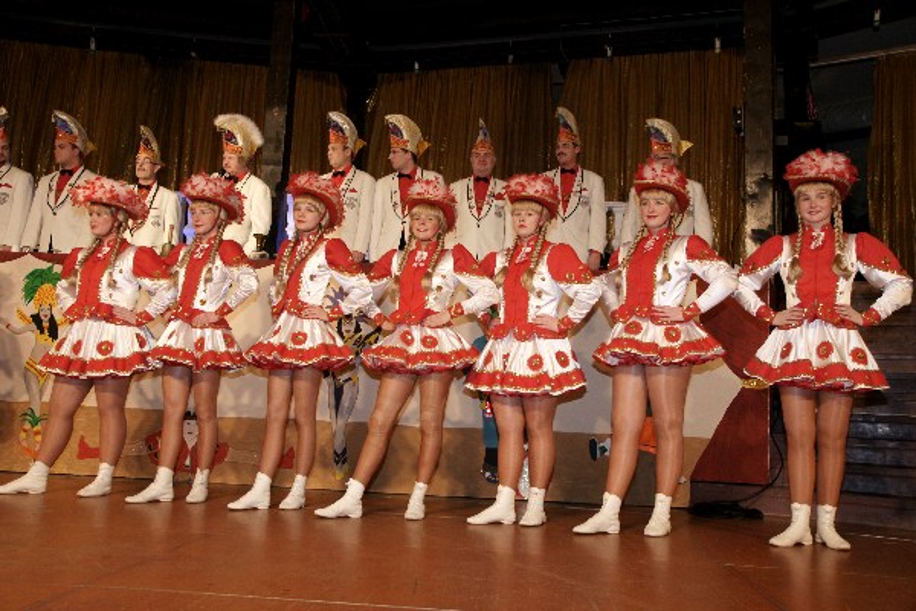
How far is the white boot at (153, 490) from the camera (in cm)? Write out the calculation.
Opposite edges: (125, 498), (173, 498)
Actual size ≈ 23.8 cm
Size in pixels = 173 - 125 = 48 px
Focal length ≈ 760 px
Depth = focal length · actual size / size in pixels = 760 · 23.8 / 48 = 376.8 cm
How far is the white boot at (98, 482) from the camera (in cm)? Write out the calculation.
Opposite edges: (111, 465), (84, 497)
Actual size ≈ 21.5 cm
Size in pixels = √((111 - 84)² + (497 - 465)²) = 42 px
Depth = focal length · actual size / size in pixels = 760 · 21.5 / 42 = 389.0 cm
